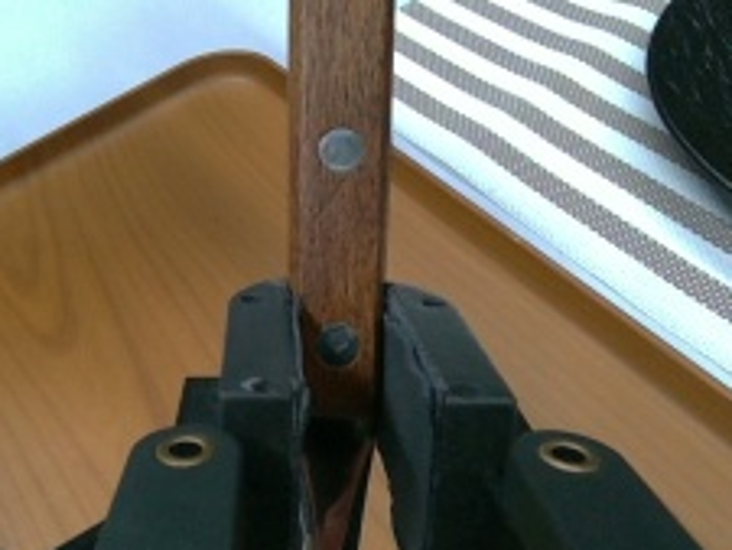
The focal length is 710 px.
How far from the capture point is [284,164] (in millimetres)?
293

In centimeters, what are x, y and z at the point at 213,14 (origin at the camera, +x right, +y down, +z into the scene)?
(-8.6, -14.6, 39.0)

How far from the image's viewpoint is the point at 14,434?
0.727ft

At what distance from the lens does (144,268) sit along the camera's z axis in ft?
0.868

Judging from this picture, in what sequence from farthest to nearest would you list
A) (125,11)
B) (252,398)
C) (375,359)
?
(125,11)
(375,359)
(252,398)

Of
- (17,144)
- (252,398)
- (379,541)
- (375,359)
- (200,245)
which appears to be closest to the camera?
(252,398)

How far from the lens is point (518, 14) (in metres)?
0.349

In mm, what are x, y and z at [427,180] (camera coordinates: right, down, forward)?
(22, -34, 266)

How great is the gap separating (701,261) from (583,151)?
0.063 m

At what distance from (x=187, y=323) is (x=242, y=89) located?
137mm

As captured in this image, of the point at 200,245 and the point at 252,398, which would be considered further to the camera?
the point at 200,245

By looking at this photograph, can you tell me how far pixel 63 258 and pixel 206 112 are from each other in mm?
99

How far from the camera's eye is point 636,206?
264mm

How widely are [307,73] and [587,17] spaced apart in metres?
0.292

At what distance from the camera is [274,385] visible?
0.233 feet

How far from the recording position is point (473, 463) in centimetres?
7.3

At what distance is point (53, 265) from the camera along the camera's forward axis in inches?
10.67

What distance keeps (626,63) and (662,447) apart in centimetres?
17.8

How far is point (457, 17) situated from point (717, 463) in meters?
0.239

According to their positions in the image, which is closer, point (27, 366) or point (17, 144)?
point (27, 366)

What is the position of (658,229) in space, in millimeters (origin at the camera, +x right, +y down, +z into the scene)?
(98, -15, 256)

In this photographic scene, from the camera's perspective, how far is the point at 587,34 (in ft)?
1.086

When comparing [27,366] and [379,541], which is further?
[27,366]
